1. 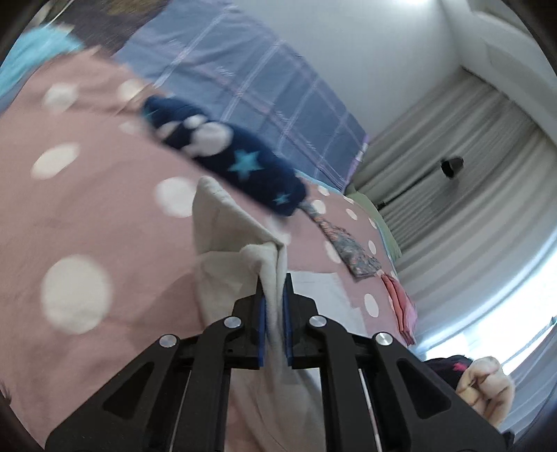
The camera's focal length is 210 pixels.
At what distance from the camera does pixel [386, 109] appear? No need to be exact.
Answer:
From where the picture was taken, pixel [386, 109] is about 132 cm away.
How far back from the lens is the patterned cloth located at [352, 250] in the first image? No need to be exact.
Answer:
The patterned cloth located at [352, 250] in the first image sits 56 cm from the camera.
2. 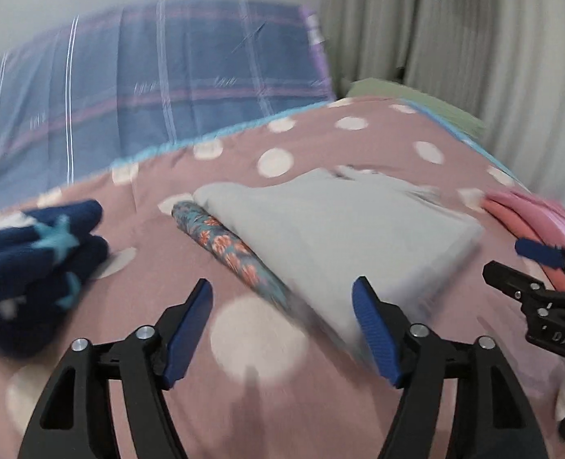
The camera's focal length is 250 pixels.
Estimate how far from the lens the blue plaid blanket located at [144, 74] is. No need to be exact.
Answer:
Relative to the camera, the blue plaid blanket located at [144, 74] sits at a depth of 53 cm.
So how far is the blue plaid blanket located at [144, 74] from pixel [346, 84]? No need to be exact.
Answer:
From the blue plaid blanket located at [144, 74] to pixel [346, 84] it is 86 cm.
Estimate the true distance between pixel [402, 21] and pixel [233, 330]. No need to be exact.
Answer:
Taking depth into account, pixel [402, 21] and pixel [233, 330] are 120 cm apart.
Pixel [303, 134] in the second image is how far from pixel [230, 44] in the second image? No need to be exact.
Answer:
Taking depth into account, pixel [230, 44] in the second image and pixel [303, 134] in the second image are 48 cm apart.
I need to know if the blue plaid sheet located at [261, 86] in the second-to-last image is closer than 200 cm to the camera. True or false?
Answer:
True.
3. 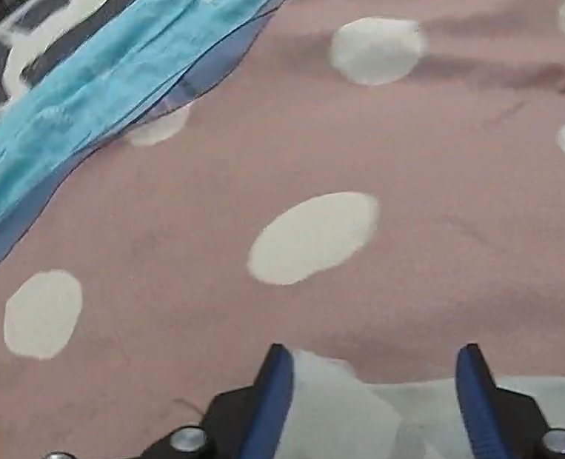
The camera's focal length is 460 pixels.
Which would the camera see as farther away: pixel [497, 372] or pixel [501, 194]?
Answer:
Depth comparison of pixel [497, 372] and pixel [501, 194]: the farther is pixel [501, 194].
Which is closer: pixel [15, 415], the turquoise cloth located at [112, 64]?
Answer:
Depth-wise, of pixel [15, 415] and the turquoise cloth located at [112, 64], the nearer is pixel [15, 415].
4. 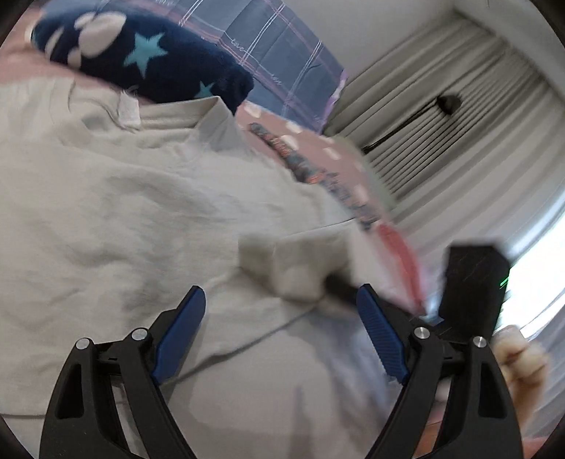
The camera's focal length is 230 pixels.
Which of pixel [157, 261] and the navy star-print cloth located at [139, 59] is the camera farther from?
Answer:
Between the navy star-print cloth located at [139, 59] and pixel [157, 261], the one that lies farther from the camera is the navy star-print cloth located at [139, 59].
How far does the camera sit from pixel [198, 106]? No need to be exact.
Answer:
Pixel [198, 106] sits 19 cm from the camera.
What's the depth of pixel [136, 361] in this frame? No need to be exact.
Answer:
From the viewpoint of this photo, pixel [136, 361] is 5 cm away.
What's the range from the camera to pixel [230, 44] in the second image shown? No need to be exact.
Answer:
The distance between the lens and pixel [230, 44] in the second image shown is 65 cm.
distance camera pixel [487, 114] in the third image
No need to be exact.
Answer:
Pixel [487, 114] in the third image appears at a camera distance of 26 cm.
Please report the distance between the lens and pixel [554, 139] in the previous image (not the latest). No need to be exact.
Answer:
Pixel [554, 139] in the previous image (not the latest) sits 23 cm from the camera.
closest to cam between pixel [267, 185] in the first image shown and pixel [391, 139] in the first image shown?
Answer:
Weighing pixel [267, 185] in the first image shown against pixel [391, 139] in the first image shown for camera distance, the nearer is pixel [267, 185] in the first image shown.
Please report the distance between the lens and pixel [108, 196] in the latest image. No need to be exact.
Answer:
The distance from the camera to pixel [108, 196] in the latest image comes out to 10 cm.
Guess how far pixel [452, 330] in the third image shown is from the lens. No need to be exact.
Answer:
The range from the camera to pixel [452, 330] in the third image shown is 17 cm.
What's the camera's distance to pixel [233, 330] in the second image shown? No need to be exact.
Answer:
Pixel [233, 330] in the second image shown is at a depth of 16 cm.
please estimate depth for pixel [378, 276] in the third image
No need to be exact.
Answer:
Pixel [378, 276] in the third image lies at roughly 20 cm from the camera.
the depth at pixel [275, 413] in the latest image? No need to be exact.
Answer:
From where the picture was taken, pixel [275, 413] in the latest image is about 10 cm away.
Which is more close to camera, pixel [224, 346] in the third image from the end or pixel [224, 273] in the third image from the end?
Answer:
Weighing pixel [224, 346] in the third image from the end against pixel [224, 273] in the third image from the end for camera distance, the nearer is pixel [224, 346] in the third image from the end.
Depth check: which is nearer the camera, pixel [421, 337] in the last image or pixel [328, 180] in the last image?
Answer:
Out of pixel [421, 337] in the last image and pixel [328, 180] in the last image, closest to the camera is pixel [421, 337] in the last image.
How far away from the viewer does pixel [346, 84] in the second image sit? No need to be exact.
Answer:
The camera is separated from pixel [346, 84] in the second image by 99 cm.
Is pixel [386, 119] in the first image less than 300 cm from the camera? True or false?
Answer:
True.
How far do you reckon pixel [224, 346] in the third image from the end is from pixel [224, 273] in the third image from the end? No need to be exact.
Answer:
The segment joining pixel [224, 346] in the third image from the end and pixel [224, 273] in the third image from the end has a length of 7 cm.
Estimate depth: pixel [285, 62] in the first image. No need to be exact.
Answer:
Pixel [285, 62] in the first image appears at a camera distance of 81 cm.
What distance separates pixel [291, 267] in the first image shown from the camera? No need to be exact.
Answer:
The estimated depth of pixel [291, 267] in the first image shown from the camera is 36 cm.
